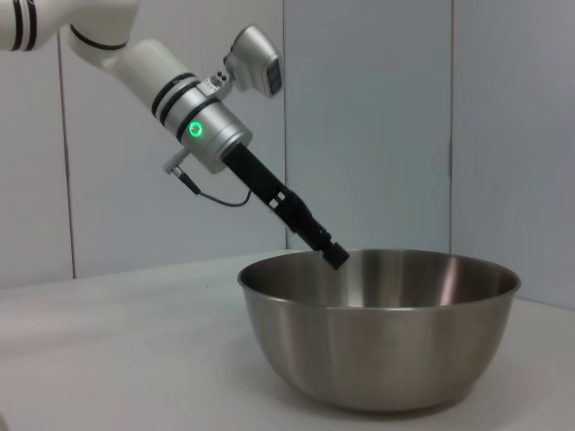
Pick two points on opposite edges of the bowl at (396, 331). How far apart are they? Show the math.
Physical size ≈ 18.3 cm
Opposite edges: (254, 330), (503, 330)
Apparent size = 503 − 254 = 249 px
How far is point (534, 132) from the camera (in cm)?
64.7
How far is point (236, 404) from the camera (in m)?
0.420
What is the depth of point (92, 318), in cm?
65.4
